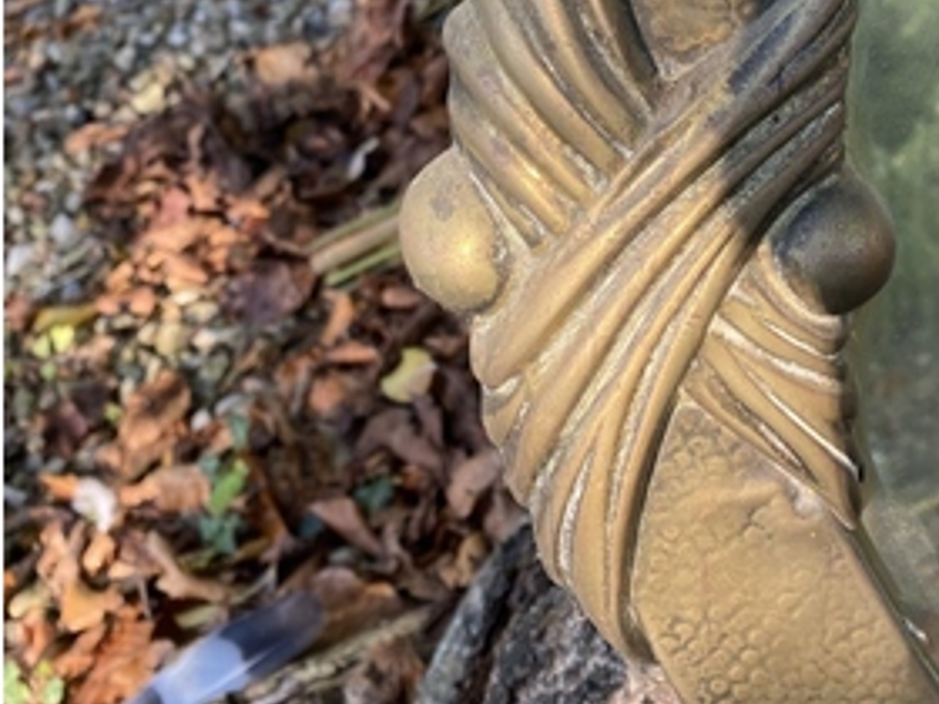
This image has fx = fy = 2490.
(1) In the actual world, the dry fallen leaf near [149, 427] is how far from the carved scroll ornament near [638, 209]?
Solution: 45.2 centimetres
